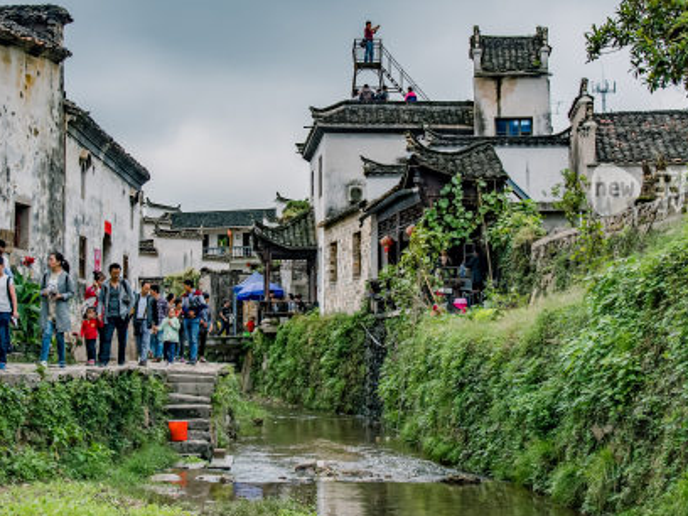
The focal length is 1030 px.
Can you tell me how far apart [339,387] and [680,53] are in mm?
14699

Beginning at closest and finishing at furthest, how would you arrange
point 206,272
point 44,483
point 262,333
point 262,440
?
point 44,483 → point 262,440 → point 262,333 → point 206,272

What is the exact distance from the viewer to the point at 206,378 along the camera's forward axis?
1587 centimetres

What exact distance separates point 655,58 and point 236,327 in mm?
28395

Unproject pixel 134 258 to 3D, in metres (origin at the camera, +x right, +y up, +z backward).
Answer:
(-5.67, -0.02, -27.70)

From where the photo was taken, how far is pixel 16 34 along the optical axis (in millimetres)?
17033

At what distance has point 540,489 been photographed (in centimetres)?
1173

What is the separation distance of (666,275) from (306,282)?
106ft

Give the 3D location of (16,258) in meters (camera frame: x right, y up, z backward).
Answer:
(-5.67, -0.02, -17.64)

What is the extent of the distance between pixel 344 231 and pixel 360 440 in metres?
13.3

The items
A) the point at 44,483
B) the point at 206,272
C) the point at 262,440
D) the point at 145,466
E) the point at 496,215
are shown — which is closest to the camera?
the point at 44,483

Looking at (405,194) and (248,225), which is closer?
(405,194)

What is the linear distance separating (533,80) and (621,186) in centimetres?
1132

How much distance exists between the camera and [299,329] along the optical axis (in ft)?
99.9

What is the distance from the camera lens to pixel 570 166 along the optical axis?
27.7m

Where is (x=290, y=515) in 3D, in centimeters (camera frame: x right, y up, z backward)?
(-44, -211, -867)

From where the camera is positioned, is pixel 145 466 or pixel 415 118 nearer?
pixel 145 466

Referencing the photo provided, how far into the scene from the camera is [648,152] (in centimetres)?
2516

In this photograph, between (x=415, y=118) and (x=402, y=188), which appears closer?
(x=402, y=188)

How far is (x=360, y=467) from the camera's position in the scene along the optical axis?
14030 millimetres

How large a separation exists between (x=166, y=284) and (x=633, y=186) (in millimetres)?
28536

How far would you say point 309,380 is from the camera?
28589mm

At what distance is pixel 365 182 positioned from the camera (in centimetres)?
3046
